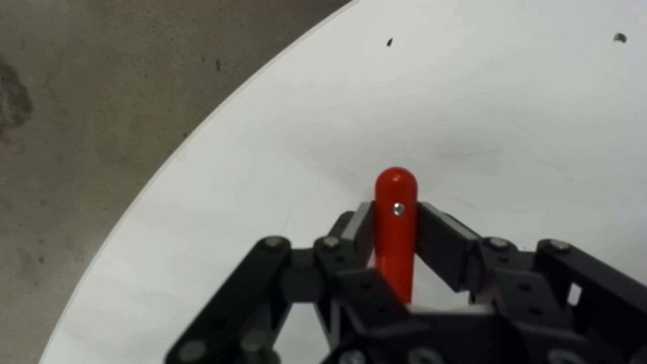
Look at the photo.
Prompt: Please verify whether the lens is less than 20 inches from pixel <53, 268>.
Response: no

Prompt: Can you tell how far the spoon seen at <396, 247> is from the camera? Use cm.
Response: about 15.9 centimetres

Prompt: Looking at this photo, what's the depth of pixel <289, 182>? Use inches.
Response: about 7.5 inches

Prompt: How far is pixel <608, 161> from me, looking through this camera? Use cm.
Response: about 17.5 centimetres

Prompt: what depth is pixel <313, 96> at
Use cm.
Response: about 18.8 centimetres

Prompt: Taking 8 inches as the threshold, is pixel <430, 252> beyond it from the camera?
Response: no

